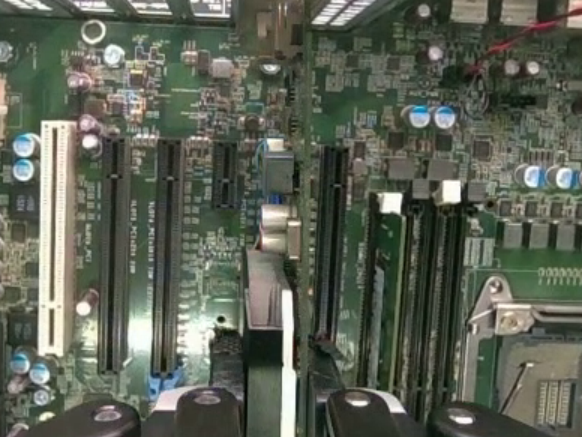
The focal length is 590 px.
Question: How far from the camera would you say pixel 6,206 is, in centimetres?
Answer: 21.5

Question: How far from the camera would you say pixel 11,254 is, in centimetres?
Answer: 21.8

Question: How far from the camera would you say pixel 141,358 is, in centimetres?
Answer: 23.1

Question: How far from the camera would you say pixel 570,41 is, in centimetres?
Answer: 22.1

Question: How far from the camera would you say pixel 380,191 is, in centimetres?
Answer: 23.0

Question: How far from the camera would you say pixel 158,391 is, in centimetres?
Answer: 22.4

